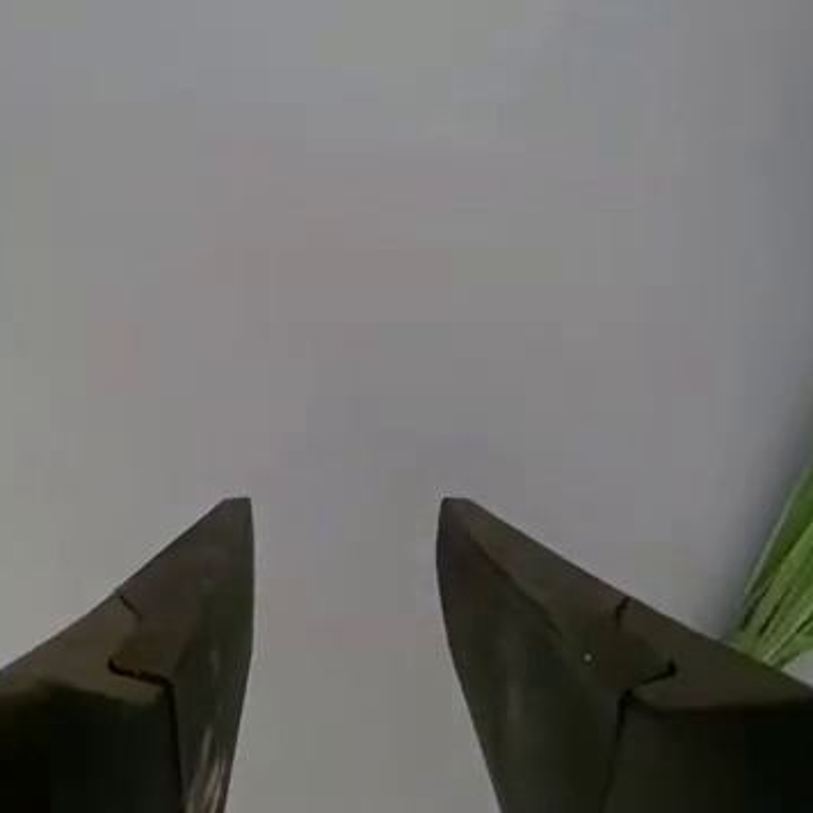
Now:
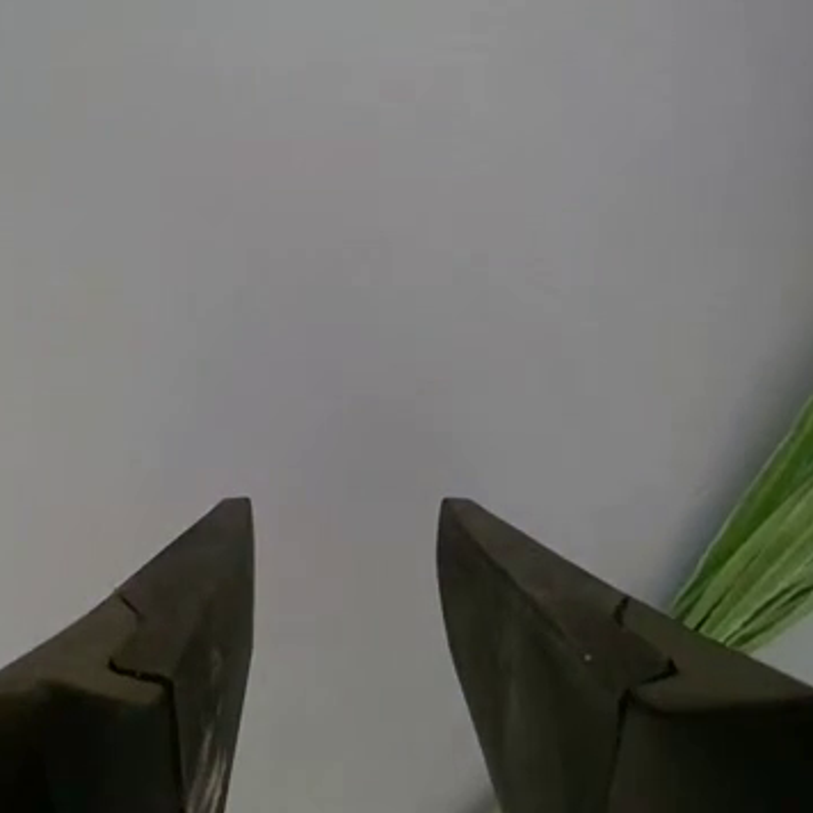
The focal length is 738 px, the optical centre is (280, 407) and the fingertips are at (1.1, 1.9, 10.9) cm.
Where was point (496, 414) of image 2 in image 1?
[526, 423]
